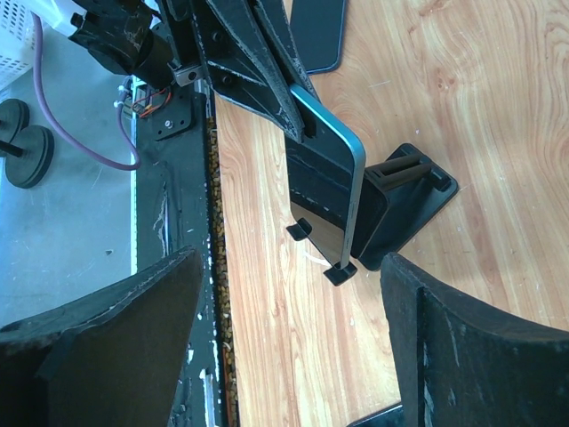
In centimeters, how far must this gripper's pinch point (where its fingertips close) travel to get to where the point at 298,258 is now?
25.4

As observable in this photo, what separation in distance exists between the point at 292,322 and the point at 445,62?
30.2 cm

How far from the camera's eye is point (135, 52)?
0.46m

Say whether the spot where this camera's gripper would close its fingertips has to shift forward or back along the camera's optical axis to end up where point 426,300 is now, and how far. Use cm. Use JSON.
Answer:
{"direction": "back", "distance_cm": 5.7}

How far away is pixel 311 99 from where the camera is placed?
0.21 m

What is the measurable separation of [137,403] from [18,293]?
0.66 meters

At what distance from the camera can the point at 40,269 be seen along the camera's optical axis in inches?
23.95

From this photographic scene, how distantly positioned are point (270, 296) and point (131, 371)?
12.55 inches

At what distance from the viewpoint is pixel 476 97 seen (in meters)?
0.35

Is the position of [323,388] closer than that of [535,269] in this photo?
No

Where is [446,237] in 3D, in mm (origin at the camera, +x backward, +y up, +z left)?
(-334, -22, -146)

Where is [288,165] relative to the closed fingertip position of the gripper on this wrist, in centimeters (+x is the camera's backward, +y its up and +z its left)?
(-11.0, 5.0, -0.1)

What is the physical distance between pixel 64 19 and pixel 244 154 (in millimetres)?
233

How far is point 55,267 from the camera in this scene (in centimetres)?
59.1

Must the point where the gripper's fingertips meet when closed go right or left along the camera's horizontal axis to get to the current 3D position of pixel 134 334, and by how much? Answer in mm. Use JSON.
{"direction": "left", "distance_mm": 39}

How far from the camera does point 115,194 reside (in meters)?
0.56

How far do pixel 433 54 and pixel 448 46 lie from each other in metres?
0.02

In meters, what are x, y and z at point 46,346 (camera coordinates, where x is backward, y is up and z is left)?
(-0.064, -0.022, 0.039)

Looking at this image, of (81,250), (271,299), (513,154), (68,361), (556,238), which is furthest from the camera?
(81,250)

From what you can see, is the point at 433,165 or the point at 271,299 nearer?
the point at 433,165

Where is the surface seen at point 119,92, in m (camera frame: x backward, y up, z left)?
(-0.605, 0.189, 0.256)

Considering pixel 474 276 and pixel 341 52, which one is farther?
pixel 341 52

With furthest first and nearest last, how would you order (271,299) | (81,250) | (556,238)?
(81,250)
(271,299)
(556,238)

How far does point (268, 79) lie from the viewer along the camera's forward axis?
21.4cm

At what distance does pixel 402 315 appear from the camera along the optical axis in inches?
4.41

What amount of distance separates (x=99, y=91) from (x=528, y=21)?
0.61 metres

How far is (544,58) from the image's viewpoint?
325 mm
